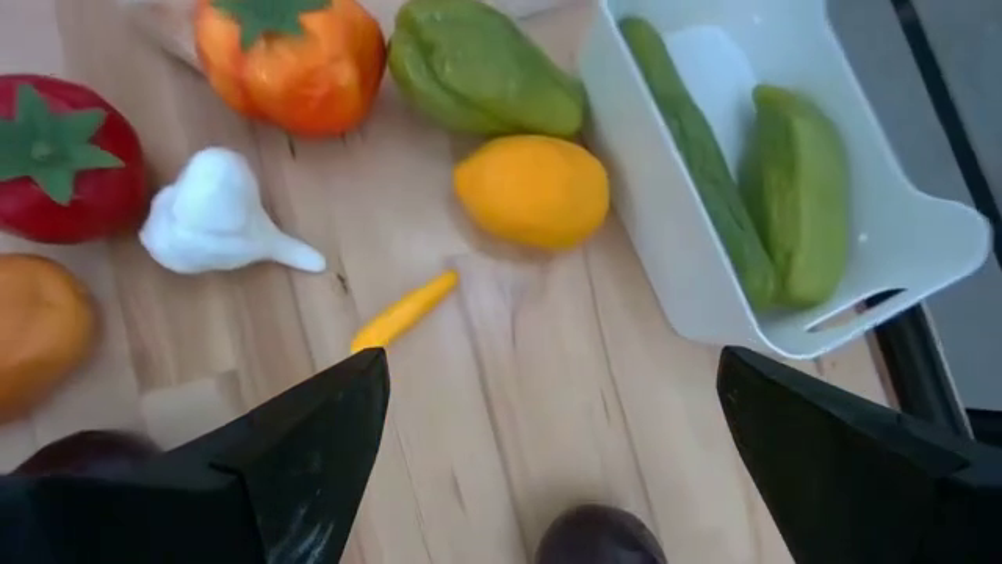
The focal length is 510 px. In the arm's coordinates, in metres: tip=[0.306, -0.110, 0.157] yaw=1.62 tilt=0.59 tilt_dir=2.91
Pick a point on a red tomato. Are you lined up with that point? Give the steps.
Red tomato: at (63, 157)
Going straight down, the gripper lands at: (471, 383)
Offset right in the image ≈ -0.167 m
Offset up in the image ≈ 0.083 m
Image right, in the arm's axes = (cos(yaw), sin(yaw)) = (cos(1.62), sin(1.62)) = (-0.049, 0.999)
Image up, in the arm's axes = (-sin(yaw), cos(yaw)) = (-0.999, -0.049)
Move = offset right × image right + offset up × image up = -0.167 × (-0.049, 0.999) + 0.083 × (-0.999, -0.049) = (-0.075, -0.171) m
Target = tip + move = (0.306, -0.110) + (-0.075, -0.171) = (0.231, -0.281) m
Length of the move = √((-0.075)² + (-0.171)²) = 0.187 m
Lined up (within 0.02 m)? 0.187 ≥ 0.02, so no
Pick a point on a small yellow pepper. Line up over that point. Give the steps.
Small yellow pepper: at (403, 310)
Going straight down, the gripper lands at: (471, 383)
Offset right in the image ≈ -0.037 m
Offset up in the image ≈ 0.035 m
Image right, in the arm's axes = (cos(yaw), sin(yaw)) = (cos(1.62), sin(1.62)) = (-0.049, 0.999)
Image up, in the arm's axes = (-sin(yaw), cos(yaw)) = (-0.999, -0.049)
Move = offset right × image right + offset up × image up = -0.037 × (-0.049, 0.999) + 0.035 × (-0.999, -0.049) = (-0.033, -0.039) m
Target = tip + move = (0.306, -0.110) + (-0.033, -0.039) = (0.273, -0.149) m
Length of the move = √((-0.033)² + (-0.039)²) = 0.051 m
Already lined up (within 0.02 m)? 0.051 ≥ 0.02, so no
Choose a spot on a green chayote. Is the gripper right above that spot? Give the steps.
Green chayote: at (478, 71)
Going straight down, the gripper lands at: (471, 383)
Offset right in the image ≈ -0.007 m
Offset up in the image ≈ 0.137 m
Image right, in the arm's axes = (cos(yaw), sin(yaw)) = (cos(1.62), sin(1.62)) = (-0.049, 0.999)
Image up, in the arm's axes = (-sin(yaw), cos(yaw)) = (-0.999, -0.049)
Move = offset right × image right + offset up × image up = -0.007 × (-0.049, 0.999) + 0.137 × (-0.999, -0.049) = (-0.137, -0.014) m
Target = tip + move = (0.306, -0.110) + (-0.137, -0.014) = (0.169, -0.124) m
Length of the move = √((-0.137)² + (-0.014)²) = 0.138 m
Lined up (within 0.02 m)? 0.138 ≥ 0.02, so no
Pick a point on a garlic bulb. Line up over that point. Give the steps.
Garlic bulb: at (213, 215)
Going straight down, the gripper lands at: (471, 383)
Offset right in the image ≈ -0.115 m
Offset up in the image ≈ 0.067 m
Image right, in the arm's axes = (cos(yaw), sin(yaw)) = (cos(1.62), sin(1.62)) = (-0.049, 0.999)
Image up, in the arm's axes = (-sin(yaw), cos(yaw)) = (-0.999, -0.049)
Move = offset right × image right + offset up × image up = -0.115 × (-0.049, 0.999) + 0.067 × (-0.999, -0.049) = (-0.061, -0.118) m
Target = tip + move = (0.306, -0.110) + (-0.061, -0.118) = (0.245, -0.228) m
Length of the move = √((-0.061)² + (-0.118)²) = 0.133 m
Already lined up (within 0.02 m)? 0.133 ≥ 0.02, so no
